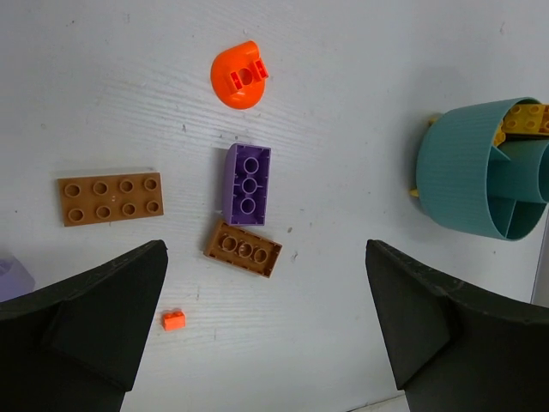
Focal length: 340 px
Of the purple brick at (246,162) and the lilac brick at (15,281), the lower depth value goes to the lilac brick.
